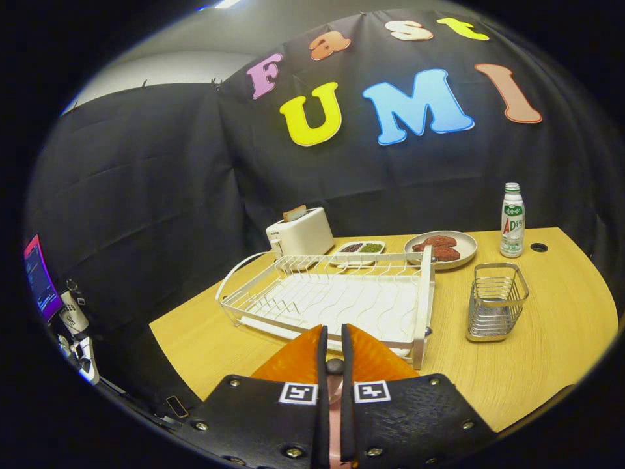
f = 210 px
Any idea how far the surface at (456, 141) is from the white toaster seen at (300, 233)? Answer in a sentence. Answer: Measured in 3D, the distance from the surface at (456, 141) to the white toaster seen at (300, 233) is 23.3 inches.
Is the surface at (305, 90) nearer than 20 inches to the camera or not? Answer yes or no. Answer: no
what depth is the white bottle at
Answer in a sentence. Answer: The white bottle is at a depth of 12.1 inches.
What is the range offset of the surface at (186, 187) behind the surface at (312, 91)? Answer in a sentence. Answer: Measured from the camera, the surface at (186, 187) sits behind the surface at (312, 91) by 7.1 inches.
